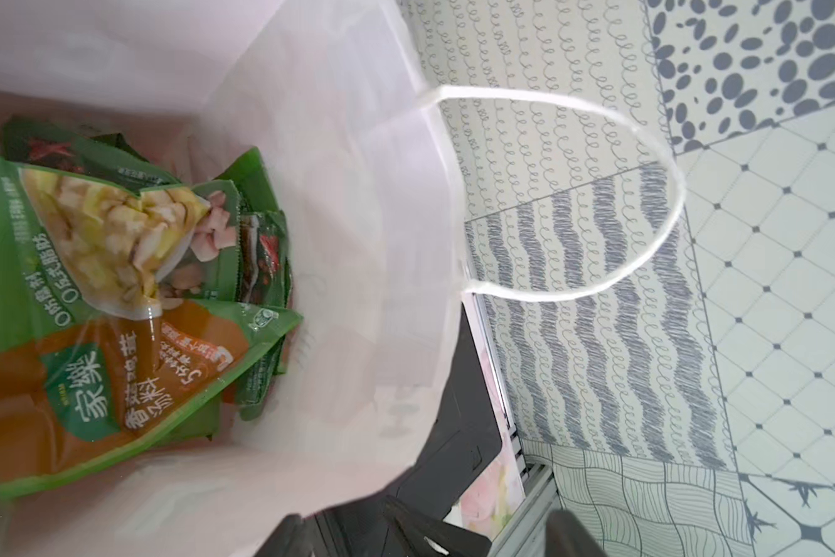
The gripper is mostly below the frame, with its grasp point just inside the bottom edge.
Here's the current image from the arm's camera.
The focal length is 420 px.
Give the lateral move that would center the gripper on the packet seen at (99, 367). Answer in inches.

5.5 inches to the left.

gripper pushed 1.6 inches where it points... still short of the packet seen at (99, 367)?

Yes.

